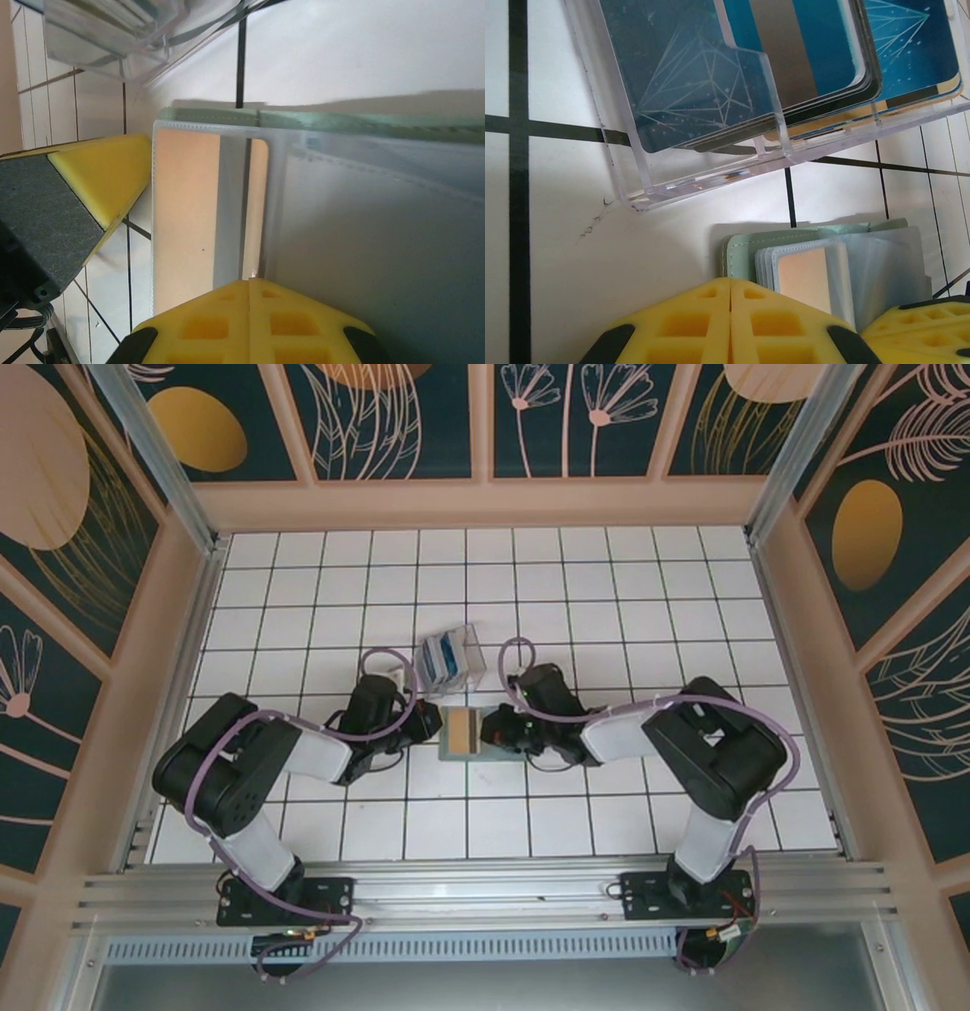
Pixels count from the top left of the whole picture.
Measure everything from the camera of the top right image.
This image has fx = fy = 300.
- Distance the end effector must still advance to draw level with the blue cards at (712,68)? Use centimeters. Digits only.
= 0.5
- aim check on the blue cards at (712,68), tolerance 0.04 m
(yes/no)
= no
